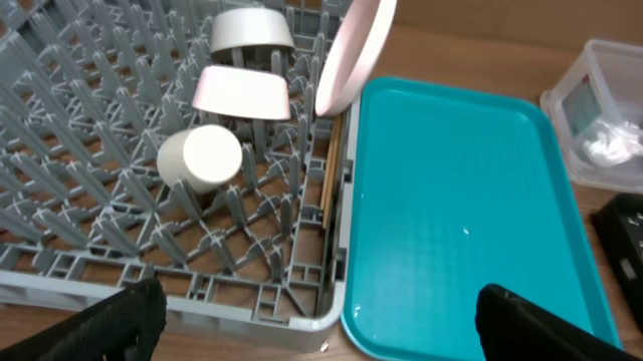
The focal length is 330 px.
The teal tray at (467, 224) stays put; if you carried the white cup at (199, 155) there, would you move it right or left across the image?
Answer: Right
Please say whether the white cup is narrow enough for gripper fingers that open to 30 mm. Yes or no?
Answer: No
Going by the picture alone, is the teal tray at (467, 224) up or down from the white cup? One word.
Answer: Down
